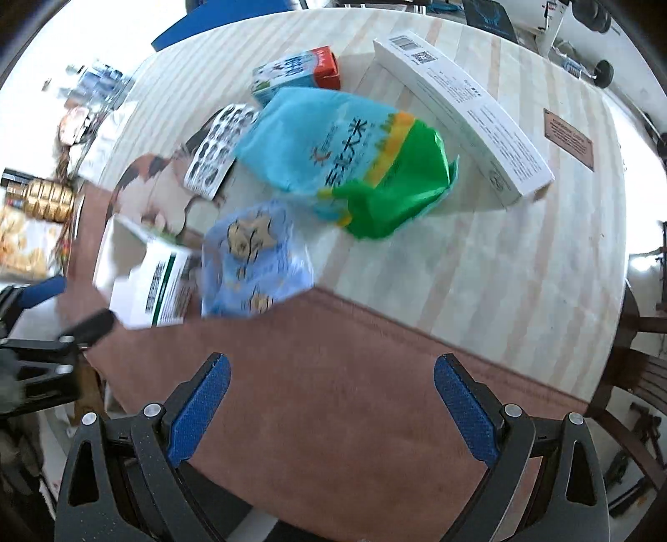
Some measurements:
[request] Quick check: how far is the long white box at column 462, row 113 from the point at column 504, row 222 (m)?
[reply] 0.106 metres
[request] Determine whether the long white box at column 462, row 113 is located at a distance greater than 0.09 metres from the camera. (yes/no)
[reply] yes
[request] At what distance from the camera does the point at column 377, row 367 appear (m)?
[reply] 0.212 metres
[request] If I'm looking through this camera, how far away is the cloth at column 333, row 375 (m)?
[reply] 0.220 metres
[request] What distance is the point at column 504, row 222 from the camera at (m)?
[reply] 0.193 metres
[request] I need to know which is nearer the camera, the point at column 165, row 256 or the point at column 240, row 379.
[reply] the point at column 165, row 256
